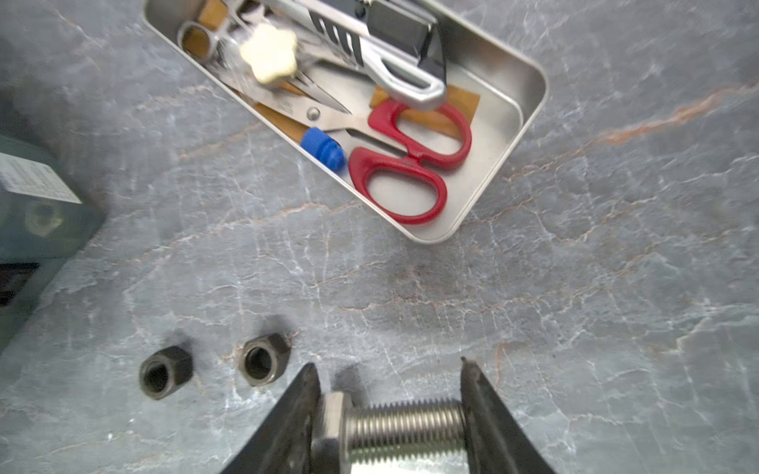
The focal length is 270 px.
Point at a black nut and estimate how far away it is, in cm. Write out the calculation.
Location: (167, 367)
Opposite edges: (153, 353), (177, 388)
Size in the image = √((177 - 153)² + (388 - 353)²) = 42 px
Physical size ≈ 2.1 cm
Distance = focal length × physical size / size in the image = 270 × 2.1 / 42 = 13.5 cm
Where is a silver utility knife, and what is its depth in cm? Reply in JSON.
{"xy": [386, 33], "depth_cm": 12.8}
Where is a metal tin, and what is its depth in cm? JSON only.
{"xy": [488, 68], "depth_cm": 13.1}
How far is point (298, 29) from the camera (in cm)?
14.7
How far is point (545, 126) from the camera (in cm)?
13.8
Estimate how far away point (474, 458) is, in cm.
8.2
